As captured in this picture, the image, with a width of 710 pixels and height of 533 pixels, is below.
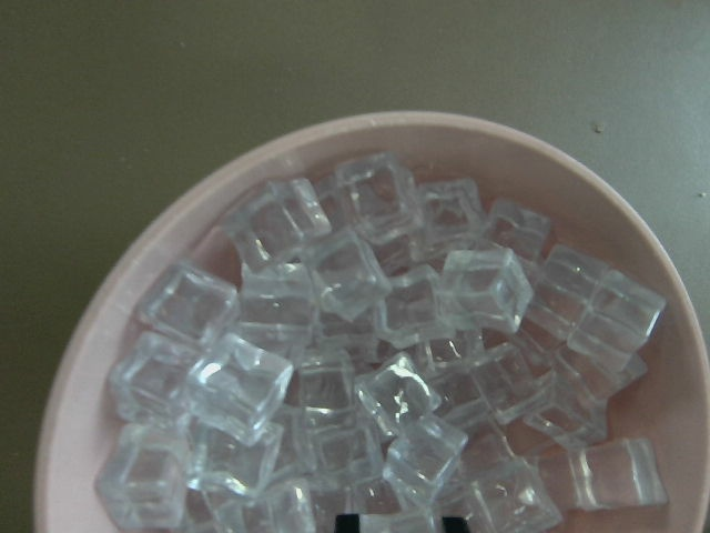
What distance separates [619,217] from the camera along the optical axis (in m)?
0.166

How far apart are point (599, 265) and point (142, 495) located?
0.167 meters

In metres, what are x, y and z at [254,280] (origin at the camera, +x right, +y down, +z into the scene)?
(-0.032, 0.005, 0.163)

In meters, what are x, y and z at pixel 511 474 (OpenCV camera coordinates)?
(0.059, 0.080, 0.196)

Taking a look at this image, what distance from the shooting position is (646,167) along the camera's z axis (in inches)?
10.87

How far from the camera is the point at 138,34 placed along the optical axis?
8.34 inches

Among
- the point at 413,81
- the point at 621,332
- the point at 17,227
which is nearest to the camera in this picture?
the point at 621,332

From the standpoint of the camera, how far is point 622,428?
190mm

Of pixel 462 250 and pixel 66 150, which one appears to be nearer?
pixel 462 250

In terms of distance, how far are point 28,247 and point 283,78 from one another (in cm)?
12.6

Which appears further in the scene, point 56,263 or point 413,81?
point 413,81

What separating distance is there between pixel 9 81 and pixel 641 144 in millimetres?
299

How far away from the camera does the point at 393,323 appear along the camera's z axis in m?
0.183

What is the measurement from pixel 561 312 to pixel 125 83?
19.4 cm

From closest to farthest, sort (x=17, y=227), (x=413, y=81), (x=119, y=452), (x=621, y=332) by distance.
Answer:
1. (x=119, y=452)
2. (x=621, y=332)
3. (x=17, y=227)
4. (x=413, y=81)

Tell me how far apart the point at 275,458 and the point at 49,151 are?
0.150 metres

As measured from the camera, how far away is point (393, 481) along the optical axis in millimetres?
187

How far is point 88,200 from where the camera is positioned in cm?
21.0

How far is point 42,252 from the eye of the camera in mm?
206

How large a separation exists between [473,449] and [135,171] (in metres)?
0.176

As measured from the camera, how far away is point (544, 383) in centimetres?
19.7

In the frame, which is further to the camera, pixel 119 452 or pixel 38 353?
pixel 38 353

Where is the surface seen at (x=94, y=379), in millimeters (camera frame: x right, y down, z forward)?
(-73, 32, 142)
